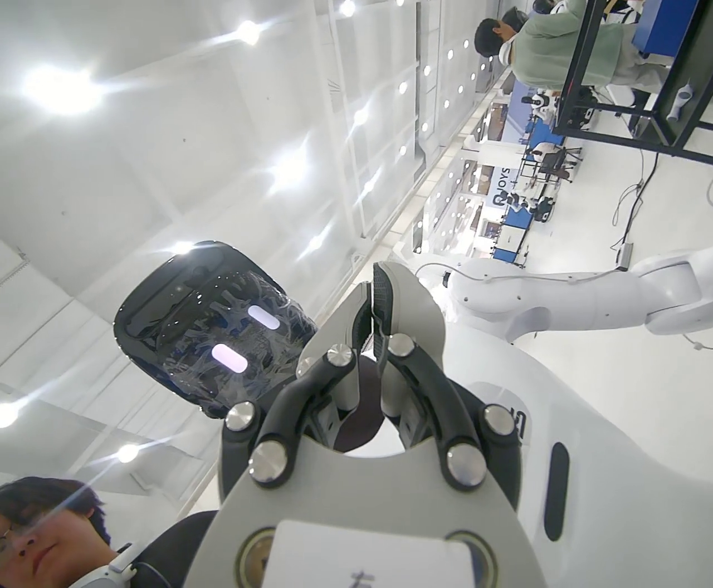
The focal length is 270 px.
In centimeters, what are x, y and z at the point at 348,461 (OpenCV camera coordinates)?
(-0.4, 4.2, 6.1)

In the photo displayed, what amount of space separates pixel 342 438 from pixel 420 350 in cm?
22.6

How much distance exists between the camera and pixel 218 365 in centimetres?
26.2

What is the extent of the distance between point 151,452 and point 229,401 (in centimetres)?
539.3

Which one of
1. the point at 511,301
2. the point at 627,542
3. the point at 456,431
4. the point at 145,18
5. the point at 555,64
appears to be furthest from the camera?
the point at 145,18

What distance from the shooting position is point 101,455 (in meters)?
3.586

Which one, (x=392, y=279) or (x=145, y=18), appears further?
(x=145, y=18)

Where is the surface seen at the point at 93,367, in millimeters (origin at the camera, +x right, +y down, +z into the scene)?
(-3943, 1244, 3458)

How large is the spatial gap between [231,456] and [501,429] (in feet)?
0.231

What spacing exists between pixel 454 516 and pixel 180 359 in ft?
0.951

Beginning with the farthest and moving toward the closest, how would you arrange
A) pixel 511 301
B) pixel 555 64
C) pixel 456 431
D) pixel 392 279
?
pixel 555 64 → pixel 511 301 → pixel 392 279 → pixel 456 431

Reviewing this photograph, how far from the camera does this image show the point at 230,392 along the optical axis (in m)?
0.262

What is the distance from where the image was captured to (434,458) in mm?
61

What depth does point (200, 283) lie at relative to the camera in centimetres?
27.7

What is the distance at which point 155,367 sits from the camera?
10.03 inches

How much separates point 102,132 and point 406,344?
404.5 cm

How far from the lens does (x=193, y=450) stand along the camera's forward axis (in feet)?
14.036

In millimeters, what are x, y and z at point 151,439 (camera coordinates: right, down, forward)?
(-3452, 2533, 3924)

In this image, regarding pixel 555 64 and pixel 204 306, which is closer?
pixel 204 306

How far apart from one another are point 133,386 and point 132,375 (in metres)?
0.201

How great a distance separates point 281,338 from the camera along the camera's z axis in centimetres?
29.3

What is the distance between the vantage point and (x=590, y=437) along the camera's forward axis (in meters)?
0.234

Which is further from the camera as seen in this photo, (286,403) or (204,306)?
(204,306)
